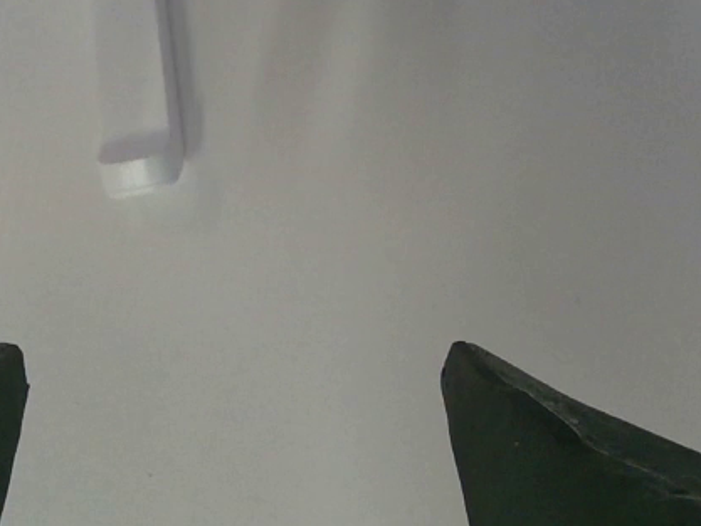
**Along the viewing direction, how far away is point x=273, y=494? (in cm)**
I'd estimate 25.7 centimetres.

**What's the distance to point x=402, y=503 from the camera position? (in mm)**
Point x=402, y=503 sits about 257 millimetres away.

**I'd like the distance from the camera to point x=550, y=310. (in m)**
0.273 metres, roughly.

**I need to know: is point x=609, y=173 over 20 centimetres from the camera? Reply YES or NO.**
YES

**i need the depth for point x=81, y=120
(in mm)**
The depth is 287 millimetres.

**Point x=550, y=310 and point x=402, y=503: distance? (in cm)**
Close to 8.7 centimetres.

